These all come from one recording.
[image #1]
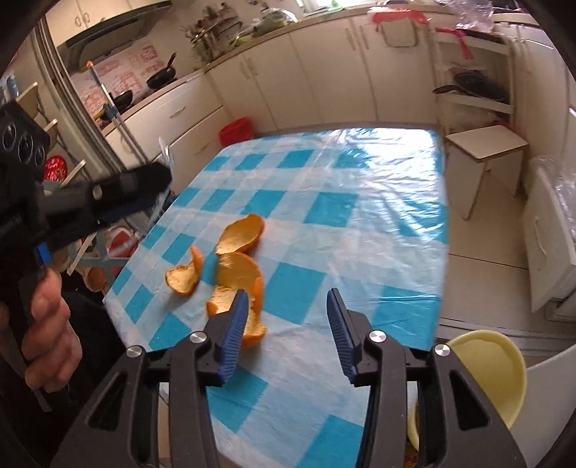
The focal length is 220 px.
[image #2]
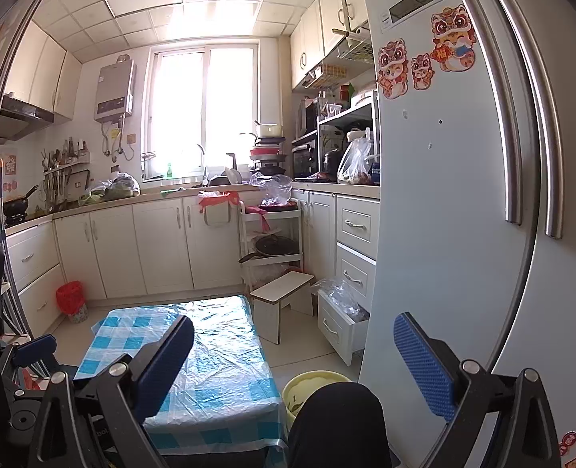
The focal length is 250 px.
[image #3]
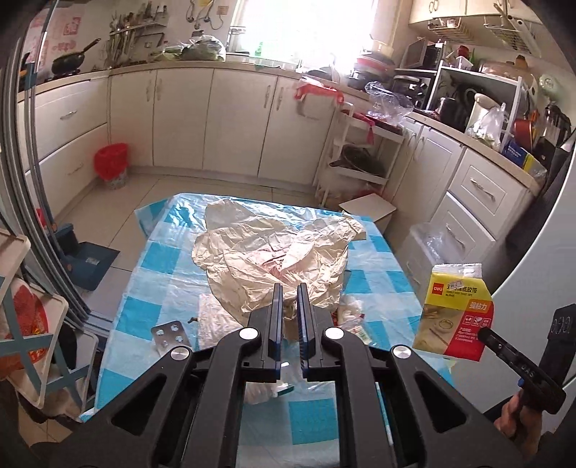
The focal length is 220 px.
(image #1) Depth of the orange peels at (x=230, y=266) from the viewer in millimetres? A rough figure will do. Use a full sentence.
The camera is separated from the orange peels at (x=230, y=266) by 228 mm.
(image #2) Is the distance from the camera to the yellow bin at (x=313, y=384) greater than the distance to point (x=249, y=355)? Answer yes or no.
Yes
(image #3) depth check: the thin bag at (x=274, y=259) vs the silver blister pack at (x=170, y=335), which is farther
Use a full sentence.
Of the pair the thin bag at (x=274, y=259) and the silver blister pack at (x=170, y=335), the one farther out is the silver blister pack.
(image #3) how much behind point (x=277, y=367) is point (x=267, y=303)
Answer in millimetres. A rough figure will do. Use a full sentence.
Subtracting the depth of point (x=277, y=367) from that of point (x=267, y=303) gives 74 mm.
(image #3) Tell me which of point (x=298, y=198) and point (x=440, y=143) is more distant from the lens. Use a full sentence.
Of point (x=298, y=198) and point (x=440, y=143), the more distant from the viewpoint is point (x=298, y=198).
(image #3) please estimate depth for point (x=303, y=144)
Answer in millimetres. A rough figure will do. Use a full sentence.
The distance between the lens and point (x=303, y=144) is 1290 mm.
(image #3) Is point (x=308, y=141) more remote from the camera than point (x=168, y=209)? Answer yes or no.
Yes
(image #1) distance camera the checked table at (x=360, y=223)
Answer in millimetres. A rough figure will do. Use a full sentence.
The distance from the camera to the checked table at (x=360, y=223) is 229 mm.
